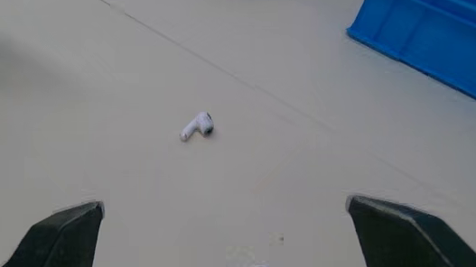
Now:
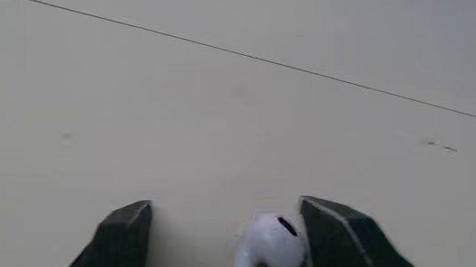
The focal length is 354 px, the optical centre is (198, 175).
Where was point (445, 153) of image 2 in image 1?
[309, 134]
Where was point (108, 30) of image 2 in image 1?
[185, 43]
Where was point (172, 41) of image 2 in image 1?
[212, 57]
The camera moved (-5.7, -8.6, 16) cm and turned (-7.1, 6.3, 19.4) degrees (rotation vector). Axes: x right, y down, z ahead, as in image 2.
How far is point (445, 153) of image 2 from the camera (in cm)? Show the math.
In image 1: (309, 134)
Lens distortion: too large to triangulate
Depth by eye: about 13.5 cm
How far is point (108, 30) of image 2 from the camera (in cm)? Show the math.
In image 1: (185, 43)
Lens distortion: small
Without the rotation = (185, 43) rotated by (7.1, -6.3, -19.4) degrees = (90, 8)
Disparity in y = 8 - 30 = -22 px
Pixels from centre = 8 - 175 = -167 px
Depth = (focal length * move down - pixels from centre * move ahead) / disparity = (354 * (-8.6) - (-167) * 16) / (-22) = (-3044.4 - (-2672)) / (-22) = -372.4 / (-22) = 16.9 cm
